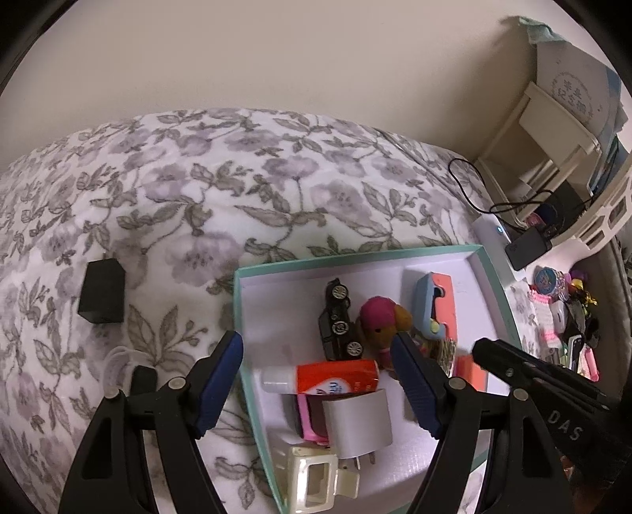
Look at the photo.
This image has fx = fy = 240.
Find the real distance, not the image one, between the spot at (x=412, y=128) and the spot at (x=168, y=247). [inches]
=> 19.3 inches
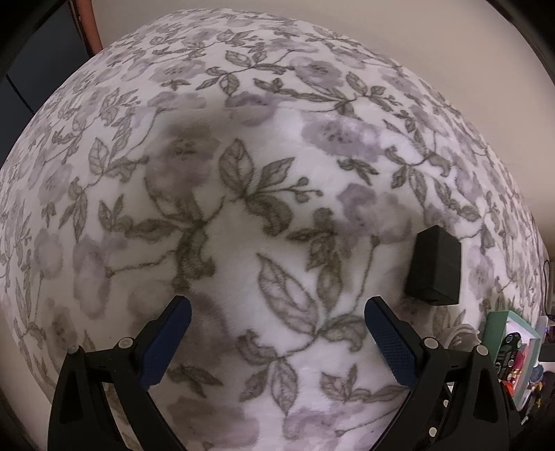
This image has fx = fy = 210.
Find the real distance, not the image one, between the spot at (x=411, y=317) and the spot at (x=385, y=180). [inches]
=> 4.4 inches
